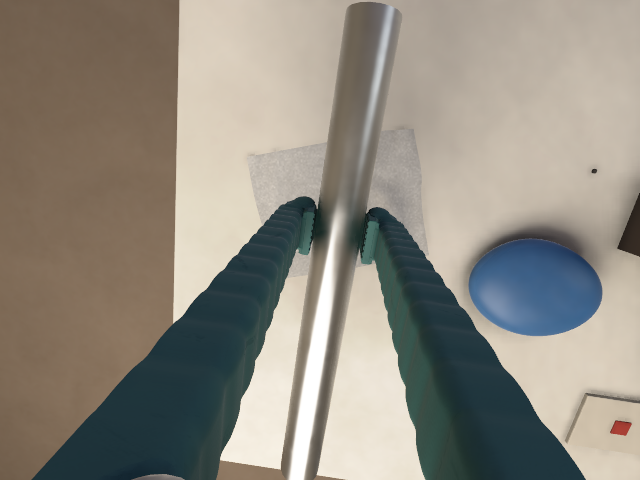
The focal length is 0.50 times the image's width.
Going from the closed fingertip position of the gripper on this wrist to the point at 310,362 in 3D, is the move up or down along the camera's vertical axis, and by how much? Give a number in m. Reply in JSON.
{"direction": "down", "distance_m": 0.129}

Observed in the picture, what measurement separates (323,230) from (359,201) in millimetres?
40

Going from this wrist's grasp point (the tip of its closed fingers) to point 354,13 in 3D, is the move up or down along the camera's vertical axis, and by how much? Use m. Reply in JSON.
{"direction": "up", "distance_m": 0.156}

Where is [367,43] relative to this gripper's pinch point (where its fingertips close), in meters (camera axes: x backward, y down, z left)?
(0.062, -0.134, -0.018)

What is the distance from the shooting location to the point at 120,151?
1.184 m

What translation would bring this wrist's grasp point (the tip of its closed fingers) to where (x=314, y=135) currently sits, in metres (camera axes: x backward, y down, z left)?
(-0.146, -0.133, 0.024)

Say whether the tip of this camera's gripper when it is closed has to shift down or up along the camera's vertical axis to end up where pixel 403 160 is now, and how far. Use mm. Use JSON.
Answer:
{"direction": "up", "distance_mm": 99}

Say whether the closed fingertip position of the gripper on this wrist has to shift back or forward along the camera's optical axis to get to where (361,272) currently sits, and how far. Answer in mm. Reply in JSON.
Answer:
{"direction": "forward", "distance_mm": 196}

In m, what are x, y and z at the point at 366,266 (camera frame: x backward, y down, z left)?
(-0.495, 0.040, -0.070)

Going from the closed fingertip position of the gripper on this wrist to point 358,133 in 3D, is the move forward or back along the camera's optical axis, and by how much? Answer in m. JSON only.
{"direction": "back", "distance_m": 0.045}

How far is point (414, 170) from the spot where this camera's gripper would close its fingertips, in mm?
208

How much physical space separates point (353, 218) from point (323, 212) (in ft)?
0.087

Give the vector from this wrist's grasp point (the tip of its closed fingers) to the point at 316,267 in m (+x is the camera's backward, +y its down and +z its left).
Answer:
(0.006, 0.035, 0.020)

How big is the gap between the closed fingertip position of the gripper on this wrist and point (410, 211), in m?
0.203

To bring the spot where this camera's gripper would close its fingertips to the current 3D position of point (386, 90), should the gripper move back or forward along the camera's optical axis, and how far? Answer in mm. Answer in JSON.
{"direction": "back", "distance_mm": 44}

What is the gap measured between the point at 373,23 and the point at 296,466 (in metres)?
0.422

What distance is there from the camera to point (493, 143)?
440 millimetres

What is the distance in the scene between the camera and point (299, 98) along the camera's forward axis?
1.435ft

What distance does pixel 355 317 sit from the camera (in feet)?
1.701

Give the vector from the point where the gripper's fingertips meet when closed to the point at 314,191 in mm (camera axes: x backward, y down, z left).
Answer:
(-166, -59, 25)
